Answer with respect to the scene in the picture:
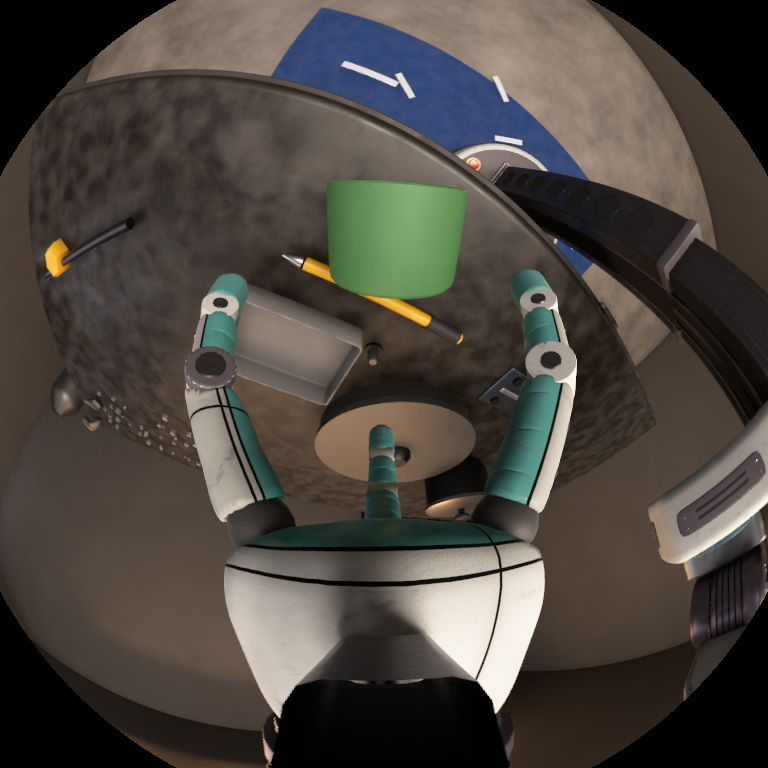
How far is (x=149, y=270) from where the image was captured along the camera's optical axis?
240 mm

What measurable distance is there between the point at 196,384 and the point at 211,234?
0.959 feet

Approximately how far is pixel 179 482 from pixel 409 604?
1.932 meters

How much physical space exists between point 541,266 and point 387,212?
237 mm

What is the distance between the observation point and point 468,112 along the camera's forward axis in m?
0.562

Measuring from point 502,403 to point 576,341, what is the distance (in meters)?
0.178

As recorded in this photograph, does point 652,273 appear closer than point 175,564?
Yes

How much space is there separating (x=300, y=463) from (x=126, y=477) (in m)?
1.568

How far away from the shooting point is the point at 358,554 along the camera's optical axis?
0.029 meters

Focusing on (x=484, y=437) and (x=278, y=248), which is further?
(x=484, y=437)

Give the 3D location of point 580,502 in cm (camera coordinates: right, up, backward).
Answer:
(170.8, -103.0, -167.7)

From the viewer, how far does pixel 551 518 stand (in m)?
1.865

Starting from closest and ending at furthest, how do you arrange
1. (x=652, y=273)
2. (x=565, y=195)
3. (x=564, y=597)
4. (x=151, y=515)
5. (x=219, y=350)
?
(x=219, y=350) → (x=652, y=273) → (x=565, y=195) → (x=151, y=515) → (x=564, y=597)

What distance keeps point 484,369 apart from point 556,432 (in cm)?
37.3

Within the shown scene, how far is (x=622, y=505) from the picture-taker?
4.308ft

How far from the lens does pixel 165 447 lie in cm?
60.8

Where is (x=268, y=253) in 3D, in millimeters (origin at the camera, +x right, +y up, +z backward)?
(-133, 150, -257)

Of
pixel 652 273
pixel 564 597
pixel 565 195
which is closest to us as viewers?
pixel 652 273

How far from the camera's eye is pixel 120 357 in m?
0.345

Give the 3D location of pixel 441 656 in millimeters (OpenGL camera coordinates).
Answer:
(5, -22, -13)

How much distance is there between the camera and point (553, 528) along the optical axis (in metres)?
1.799

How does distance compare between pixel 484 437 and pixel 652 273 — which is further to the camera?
pixel 484 437

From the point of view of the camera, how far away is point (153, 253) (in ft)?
0.738
